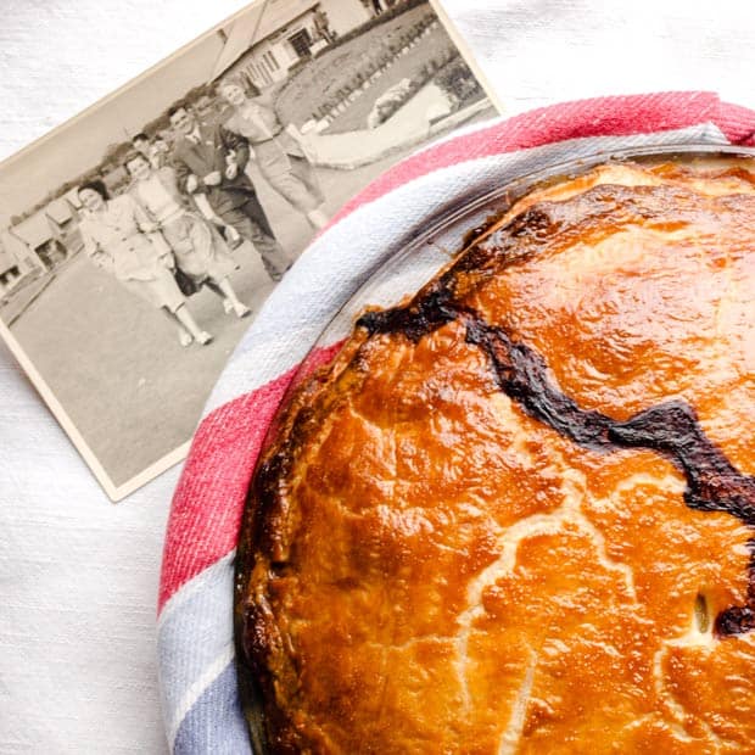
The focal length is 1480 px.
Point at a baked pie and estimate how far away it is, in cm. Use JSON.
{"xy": [524, 491], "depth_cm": 42.1}
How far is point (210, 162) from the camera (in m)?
0.55
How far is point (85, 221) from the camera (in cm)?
55.1
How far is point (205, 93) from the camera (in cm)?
55.2
